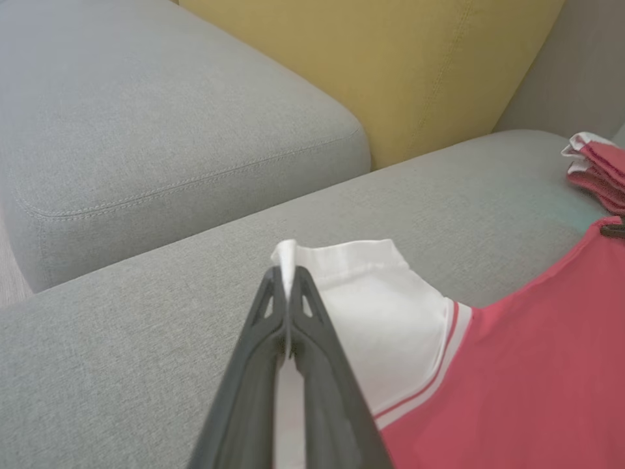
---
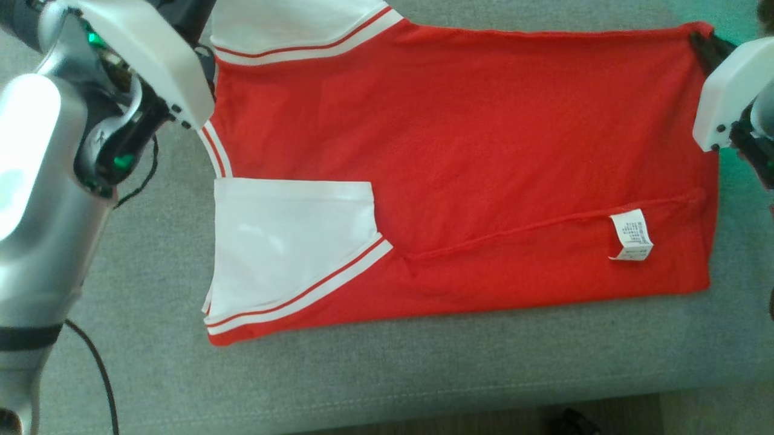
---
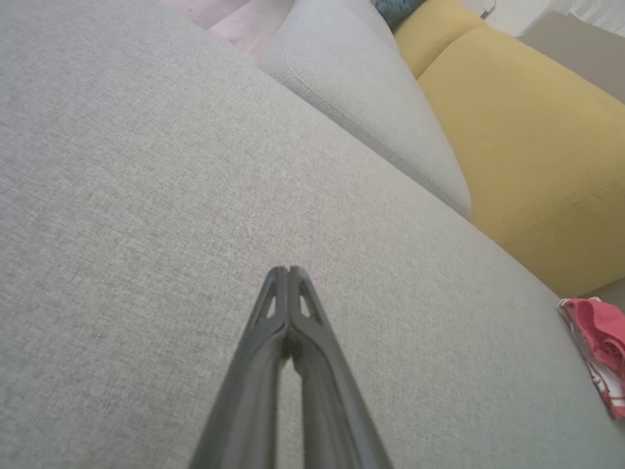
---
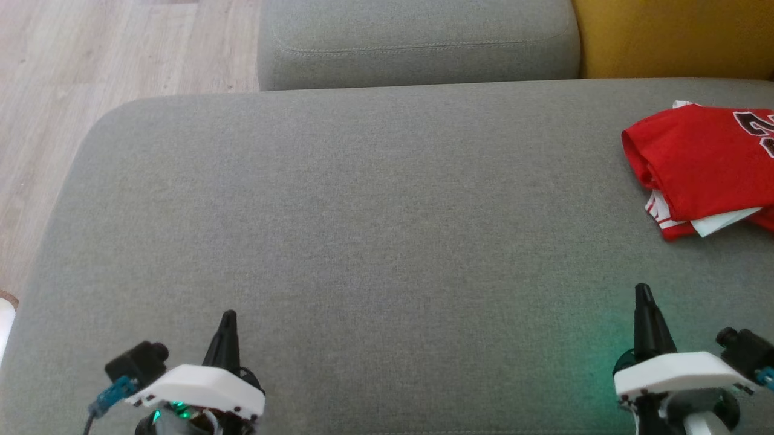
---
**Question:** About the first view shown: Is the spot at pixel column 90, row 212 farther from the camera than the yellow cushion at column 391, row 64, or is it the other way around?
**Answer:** Depth comparison of the spot at pixel column 90, row 212 and the yellow cushion at column 391, row 64: the farther is the yellow cushion at column 391, row 64.

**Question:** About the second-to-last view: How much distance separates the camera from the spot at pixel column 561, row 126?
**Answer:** Seen from the camera, the spot at pixel column 561, row 126 lies at a depth of 746 millimeters.

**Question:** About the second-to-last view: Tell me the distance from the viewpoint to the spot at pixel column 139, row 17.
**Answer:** The spot at pixel column 139, row 17 has a depth from the camera of 291 millimeters.

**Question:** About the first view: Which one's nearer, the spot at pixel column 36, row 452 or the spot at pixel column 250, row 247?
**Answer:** Checking the spot at pixel column 36, row 452 against the spot at pixel column 250, row 247, the one with less depth is the spot at pixel column 36, row 452.

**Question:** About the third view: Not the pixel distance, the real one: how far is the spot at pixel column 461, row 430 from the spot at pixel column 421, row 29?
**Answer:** Measured in 3D, the distance from the spot at pixel column 461, row 430 to the spot at pixel column 421, row 29 is 2074 millimeters.

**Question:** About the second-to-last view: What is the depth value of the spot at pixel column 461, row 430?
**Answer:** Measured from the camera, the spot at pixel column 461, row 430 is 215 millimeters away.

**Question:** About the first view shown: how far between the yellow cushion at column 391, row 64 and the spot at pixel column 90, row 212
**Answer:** The real-world distance between the yellow cushion at column 391, row 64 and the spot at pixel column 90, row 212 is approximately 518 millimeters.

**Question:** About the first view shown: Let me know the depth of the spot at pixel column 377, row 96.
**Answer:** The depth of the spot at pixel column 377, row 96 is 602 millimeters.

